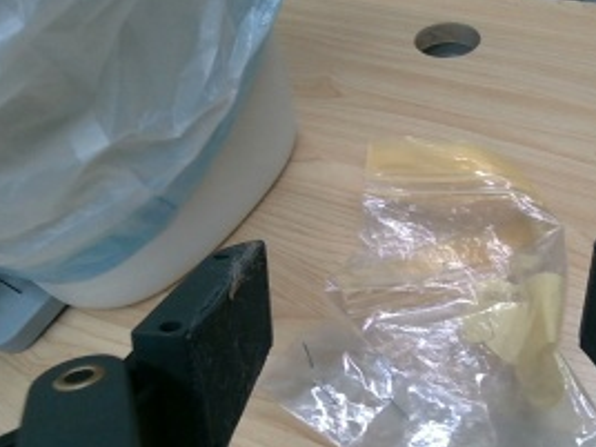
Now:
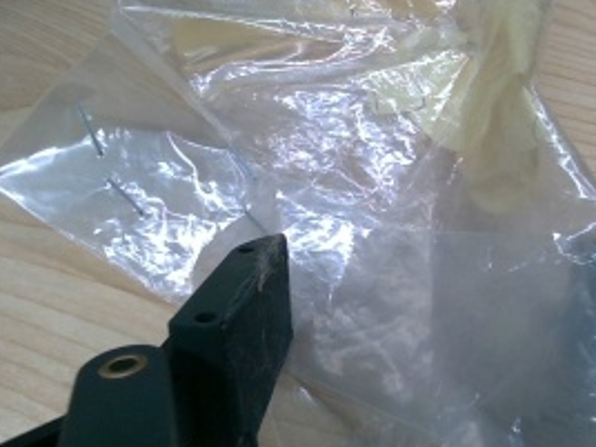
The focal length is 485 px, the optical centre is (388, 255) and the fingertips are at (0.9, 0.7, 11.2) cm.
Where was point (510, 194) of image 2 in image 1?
[547, 396]
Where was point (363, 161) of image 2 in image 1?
[459, 369]
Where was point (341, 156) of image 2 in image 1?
[445, 366]
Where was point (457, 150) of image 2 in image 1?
[515, 364]
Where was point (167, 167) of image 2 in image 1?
[347, 374]
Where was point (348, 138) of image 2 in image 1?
[449, 356]
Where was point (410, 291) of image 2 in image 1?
out of view
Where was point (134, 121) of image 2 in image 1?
[328, 346]
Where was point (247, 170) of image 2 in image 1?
[391, 374]
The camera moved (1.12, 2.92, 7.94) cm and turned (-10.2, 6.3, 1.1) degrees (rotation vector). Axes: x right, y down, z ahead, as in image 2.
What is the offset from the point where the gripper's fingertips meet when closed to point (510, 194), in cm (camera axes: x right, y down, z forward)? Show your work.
Match in image 1: (547, 396)
Lens distortion: small
With the camera's turn undone = (547, 396) rotated by (10.2, -6.3, -1.1) degrees = (487, 301)
Disparity in y = 301 - 194 = 107 px
Pixels from centre = 301 - 255 = 46 px
Depth = (focal length * move down - pixels from centre * move ahead) / disparity = (485 * 2.92 - 46 * 7.94) / 107 = (1416.2 - 365.24) / 107 = 1050.96 / 107 = 9.8 cm
Right of the camera = (x - centre x) * depth / focal length = (510 - 388) * 9.8 / 485 = 2.5 cm
Down from the camera = (y - centre y) * depth / focal length = (194 - 255) * 9.8 / 485 = -1.2 cm
From the fingertips = (right, down, depth) - fingertips = (2.5, -1.2, 9.8) - (0.9, 0.7, 11.2) = (1.6, -1.9, -1.4) cm
Between the fingers? no
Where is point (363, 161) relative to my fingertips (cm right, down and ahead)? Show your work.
Match in image 1: (459, 369)
Lens distortion: small
With the camera's turn undone = (459, 369) rotated by (10.2, -6.3, -1.1) degrees = (405, 279)
Disparity in y = 279 - 161 = 118 px
Pixels from centre = 279 - 255 = 24 px
Depth = (focal length * move down - pixels from centre * move ahead) / disparity = (485 * 2.92 - 24 * 7.94) / 118 = (1416.2 - 190.56) / 118 = 1225.64 / 118 = 10.4 cm
Right of the camera = (x - centre x) * depth / focal length = (363 - 388) * 10.4 / 485 = -0.5 cm
Down from the camera = (y - centre y) * depth / focal length = (161 - 255) * 10.4 / 485 = -2.0 cm
From the fingertips = (right, down, depth) - fingertips = (-0.5, -2.0, 10.4) - (0.9, 0.7, 11.2) = (-1.4, -2.7, -0.8) cm
Between the fingers? no
